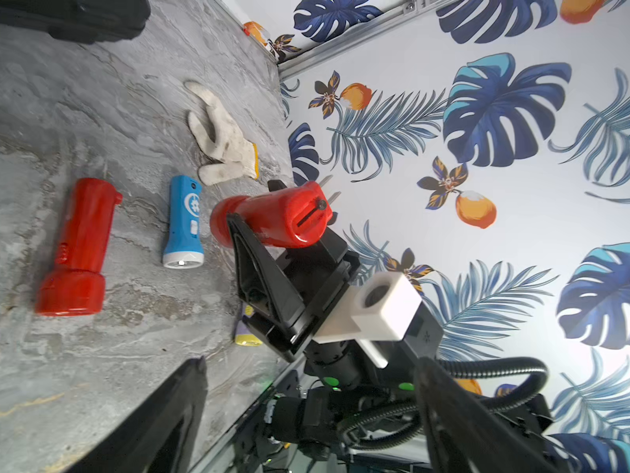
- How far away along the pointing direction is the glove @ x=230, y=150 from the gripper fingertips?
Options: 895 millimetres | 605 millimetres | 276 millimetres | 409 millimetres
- 409 millimetres
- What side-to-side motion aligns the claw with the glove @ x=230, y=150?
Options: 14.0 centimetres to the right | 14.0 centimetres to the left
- 14.0 centimetres to the left
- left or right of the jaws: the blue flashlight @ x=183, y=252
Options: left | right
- left
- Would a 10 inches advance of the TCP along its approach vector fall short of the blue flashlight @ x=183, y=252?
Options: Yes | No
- No
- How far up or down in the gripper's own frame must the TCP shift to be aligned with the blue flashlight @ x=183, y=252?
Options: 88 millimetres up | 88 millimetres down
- 88 millimetres down
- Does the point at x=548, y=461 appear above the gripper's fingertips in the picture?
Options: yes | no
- no
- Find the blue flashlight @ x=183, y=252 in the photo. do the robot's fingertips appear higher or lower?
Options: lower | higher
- lower
